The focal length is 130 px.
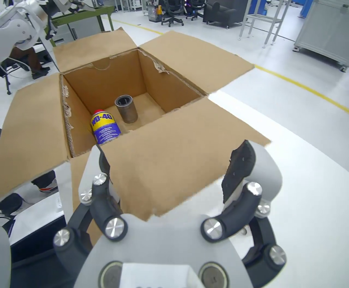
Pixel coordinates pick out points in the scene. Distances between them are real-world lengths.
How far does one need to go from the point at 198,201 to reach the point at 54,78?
45.6 cm

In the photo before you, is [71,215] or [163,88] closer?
[71,215]

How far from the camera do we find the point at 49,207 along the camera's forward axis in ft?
1.79

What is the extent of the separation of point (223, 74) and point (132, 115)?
269 millimetres

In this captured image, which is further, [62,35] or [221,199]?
[62,35]

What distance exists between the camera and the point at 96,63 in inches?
14.18

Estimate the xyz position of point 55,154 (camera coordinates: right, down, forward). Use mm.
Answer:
(-160, 20, 182)

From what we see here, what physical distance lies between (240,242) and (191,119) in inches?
9.71

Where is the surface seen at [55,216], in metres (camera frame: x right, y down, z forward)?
(-0.470, 0.316, 0.518)

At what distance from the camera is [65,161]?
0.18 m

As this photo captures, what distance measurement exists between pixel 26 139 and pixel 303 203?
0.55 m

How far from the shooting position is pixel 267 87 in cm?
147.2

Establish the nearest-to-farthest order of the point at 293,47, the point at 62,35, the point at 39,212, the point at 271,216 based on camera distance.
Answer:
the point at 271,216, the point at 39,212, the point at 62,35, the point at 293,47

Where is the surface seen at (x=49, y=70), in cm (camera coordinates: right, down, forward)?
(-208.5, -123.1, 215.6)

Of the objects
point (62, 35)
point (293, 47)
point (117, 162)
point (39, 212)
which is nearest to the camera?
point (117, 162)

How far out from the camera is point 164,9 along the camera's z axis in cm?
362.5

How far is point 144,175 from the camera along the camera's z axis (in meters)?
0.16

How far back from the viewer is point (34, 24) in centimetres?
31.9

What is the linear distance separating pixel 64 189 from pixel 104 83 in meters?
0.32

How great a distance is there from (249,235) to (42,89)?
1.786ft

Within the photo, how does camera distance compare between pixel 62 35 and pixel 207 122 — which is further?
pixel 62 35

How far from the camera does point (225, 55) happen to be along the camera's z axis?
276 millimetres

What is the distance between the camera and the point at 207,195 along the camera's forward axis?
0.947ft
